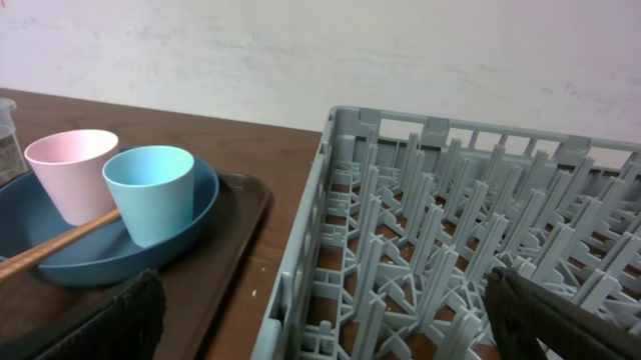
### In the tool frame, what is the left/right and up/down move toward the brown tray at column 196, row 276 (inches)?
Left: 4.5 inches and down: 5.4 inches.

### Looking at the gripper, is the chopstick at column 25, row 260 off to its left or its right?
Left.

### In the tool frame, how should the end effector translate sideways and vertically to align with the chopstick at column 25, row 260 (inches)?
Left: 8.1 inches and down: 3.0 inches.

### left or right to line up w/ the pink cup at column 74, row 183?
Left.

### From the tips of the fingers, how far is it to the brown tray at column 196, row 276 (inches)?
9.6 inches.

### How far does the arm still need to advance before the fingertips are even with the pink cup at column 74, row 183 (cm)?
19.5 centimetres.

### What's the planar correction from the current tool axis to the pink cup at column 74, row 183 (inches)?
Left: 8.9 inches and down: 2.2 inches.

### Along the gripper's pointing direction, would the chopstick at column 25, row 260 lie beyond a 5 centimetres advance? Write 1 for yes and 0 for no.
1

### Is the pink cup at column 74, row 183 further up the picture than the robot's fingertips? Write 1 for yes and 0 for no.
1.

